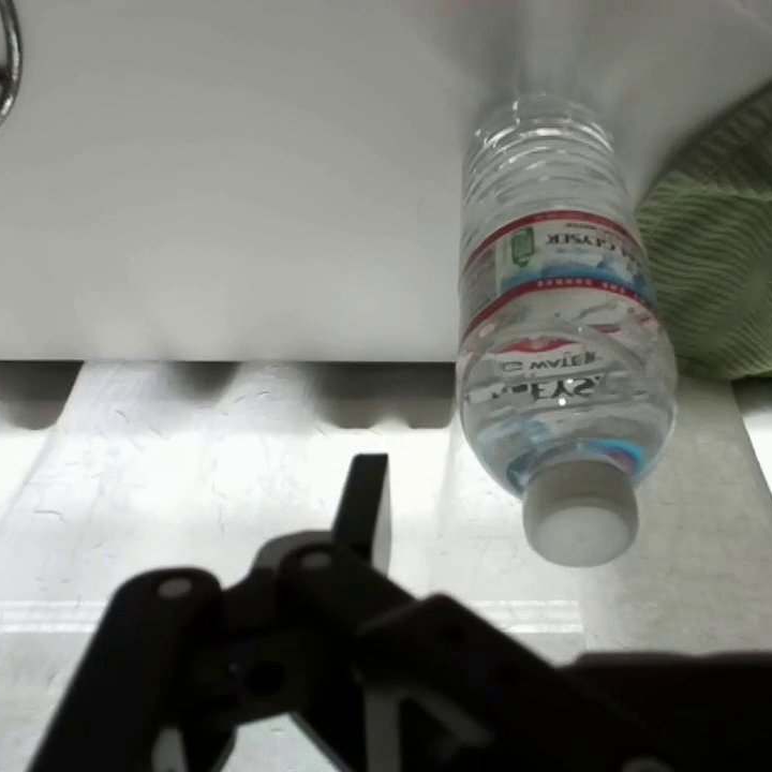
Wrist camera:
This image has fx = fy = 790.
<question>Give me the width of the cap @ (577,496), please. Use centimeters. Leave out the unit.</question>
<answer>2.7</answer>
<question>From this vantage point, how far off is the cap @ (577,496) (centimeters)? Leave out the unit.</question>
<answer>18.3</answer>
